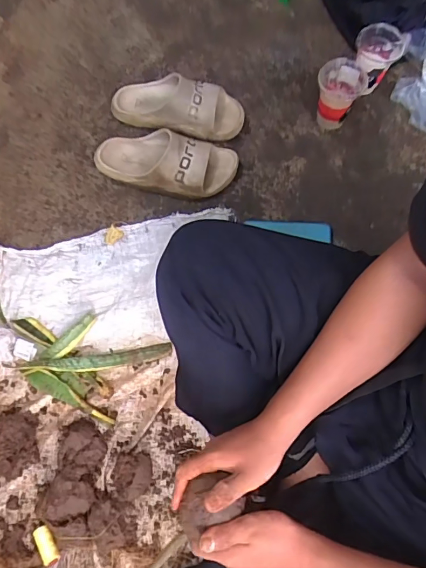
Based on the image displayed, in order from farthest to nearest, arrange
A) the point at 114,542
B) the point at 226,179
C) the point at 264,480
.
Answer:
1. the point at 226,179
2. the point at 114,542
3. the point at 264,480

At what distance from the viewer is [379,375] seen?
0.47 metres

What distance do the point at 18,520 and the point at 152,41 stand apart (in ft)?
3.52

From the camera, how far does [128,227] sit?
33.55 inches

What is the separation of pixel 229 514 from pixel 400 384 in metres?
0.23

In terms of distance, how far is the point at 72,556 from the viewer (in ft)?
2.11

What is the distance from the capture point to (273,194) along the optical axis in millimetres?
881

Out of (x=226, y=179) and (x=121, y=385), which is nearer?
(x=121, y=385)

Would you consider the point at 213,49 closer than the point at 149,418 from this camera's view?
No

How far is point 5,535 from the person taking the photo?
2.152 ft

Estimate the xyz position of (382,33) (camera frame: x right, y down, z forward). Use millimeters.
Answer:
(365, -539, 915)

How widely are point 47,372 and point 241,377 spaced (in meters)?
0.38

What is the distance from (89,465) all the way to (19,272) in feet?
1.29

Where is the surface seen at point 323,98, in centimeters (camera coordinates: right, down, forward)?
(23.1, -38.9, 89.0)

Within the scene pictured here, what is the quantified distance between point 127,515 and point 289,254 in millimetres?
479

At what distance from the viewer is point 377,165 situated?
910 millimetres

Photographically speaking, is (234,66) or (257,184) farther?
(234,66)

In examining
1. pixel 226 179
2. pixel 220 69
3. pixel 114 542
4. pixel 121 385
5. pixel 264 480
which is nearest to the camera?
pixel 264 480

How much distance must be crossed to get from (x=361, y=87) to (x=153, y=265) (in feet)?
1.83

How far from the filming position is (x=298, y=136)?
957 mm

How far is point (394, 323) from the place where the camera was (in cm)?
44.2

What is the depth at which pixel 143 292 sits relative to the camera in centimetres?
79.8

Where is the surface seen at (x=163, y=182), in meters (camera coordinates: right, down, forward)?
(-0.100, -0.203, 0.846)
